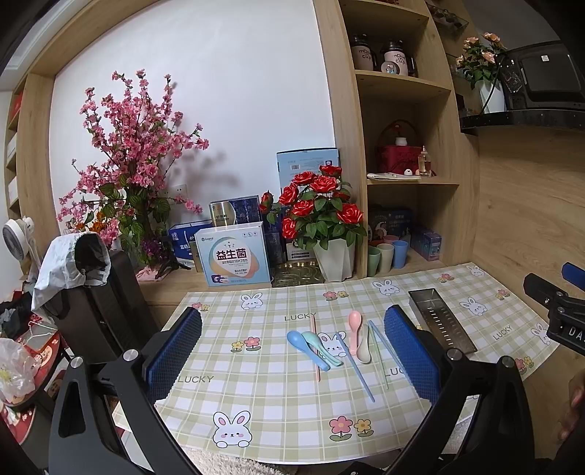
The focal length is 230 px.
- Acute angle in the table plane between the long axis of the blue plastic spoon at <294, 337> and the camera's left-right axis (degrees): 54
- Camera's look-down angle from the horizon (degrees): 18
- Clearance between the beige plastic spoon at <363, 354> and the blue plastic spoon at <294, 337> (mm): 72
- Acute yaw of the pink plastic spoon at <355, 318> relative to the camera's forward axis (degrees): 11
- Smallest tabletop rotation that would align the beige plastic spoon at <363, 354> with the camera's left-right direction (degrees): 79
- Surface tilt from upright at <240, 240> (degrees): 3
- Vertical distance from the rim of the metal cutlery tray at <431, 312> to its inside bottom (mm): 32
